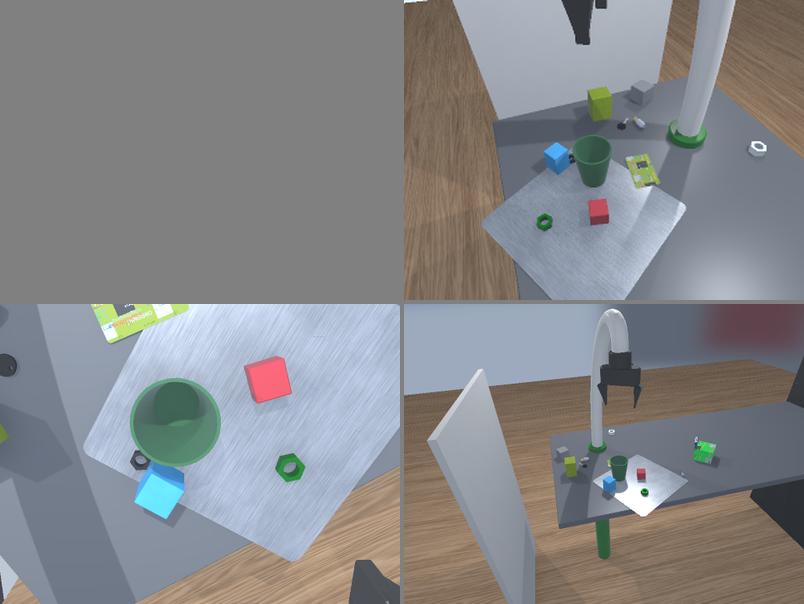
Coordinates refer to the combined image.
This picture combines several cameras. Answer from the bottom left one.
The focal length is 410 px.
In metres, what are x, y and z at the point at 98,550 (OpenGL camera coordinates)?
(-0.117, -0.113, -0.476)

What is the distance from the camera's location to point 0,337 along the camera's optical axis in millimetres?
400

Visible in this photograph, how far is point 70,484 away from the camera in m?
0.450

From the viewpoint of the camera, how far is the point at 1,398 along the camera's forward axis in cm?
41.8

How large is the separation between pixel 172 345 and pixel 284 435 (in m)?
0.149

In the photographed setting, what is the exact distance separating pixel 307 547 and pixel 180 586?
1.108 metres

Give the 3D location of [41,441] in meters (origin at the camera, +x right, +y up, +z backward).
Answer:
(-0.169, 0.014, -0.433)

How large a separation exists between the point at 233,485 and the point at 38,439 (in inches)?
8.43

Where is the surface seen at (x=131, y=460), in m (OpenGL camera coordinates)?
(-0.072, -0.007, -0.431)

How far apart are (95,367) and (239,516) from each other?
0.224 m

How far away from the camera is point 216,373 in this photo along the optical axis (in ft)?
1.372

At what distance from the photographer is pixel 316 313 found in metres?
0.405

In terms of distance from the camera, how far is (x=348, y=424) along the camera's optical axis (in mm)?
441

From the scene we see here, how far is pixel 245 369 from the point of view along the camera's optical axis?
0.409 m

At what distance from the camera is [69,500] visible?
45.5cm

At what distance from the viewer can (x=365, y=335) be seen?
41.4 cm
